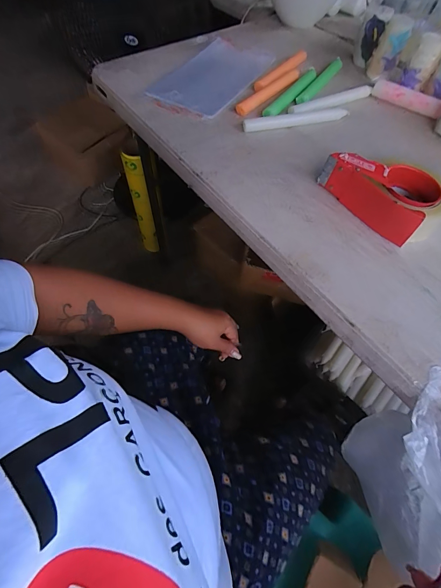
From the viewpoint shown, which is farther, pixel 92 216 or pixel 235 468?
pixel 92 216

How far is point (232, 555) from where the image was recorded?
386mm

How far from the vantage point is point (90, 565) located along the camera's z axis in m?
0.175

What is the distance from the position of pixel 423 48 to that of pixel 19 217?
1.541 meters

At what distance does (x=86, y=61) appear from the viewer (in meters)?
1.006

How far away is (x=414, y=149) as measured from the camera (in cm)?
54.3

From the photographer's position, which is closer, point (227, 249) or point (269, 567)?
point (269, 567)

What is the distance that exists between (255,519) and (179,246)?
0.992m

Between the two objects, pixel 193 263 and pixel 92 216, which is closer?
pixel 193 263

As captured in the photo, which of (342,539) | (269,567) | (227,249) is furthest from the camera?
(227,249)

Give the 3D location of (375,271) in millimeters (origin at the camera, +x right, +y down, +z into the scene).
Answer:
(203, -31, 410)

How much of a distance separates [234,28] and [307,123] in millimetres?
474

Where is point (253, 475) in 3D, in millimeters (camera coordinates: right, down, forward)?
(44, 231, 445)

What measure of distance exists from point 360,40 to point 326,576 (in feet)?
3.189

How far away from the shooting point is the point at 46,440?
18.9cm

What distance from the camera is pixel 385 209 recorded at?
407mm

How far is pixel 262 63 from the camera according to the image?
25.24 inches

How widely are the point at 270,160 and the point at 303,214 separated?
11.7cm

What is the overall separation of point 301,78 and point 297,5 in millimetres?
290

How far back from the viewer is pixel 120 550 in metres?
0.185

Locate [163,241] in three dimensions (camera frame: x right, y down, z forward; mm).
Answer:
(-227, -217, 1267)

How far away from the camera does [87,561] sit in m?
0.176

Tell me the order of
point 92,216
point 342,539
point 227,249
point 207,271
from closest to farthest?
point 342,539 < point 227,249 < point 207,271 < point 92,216
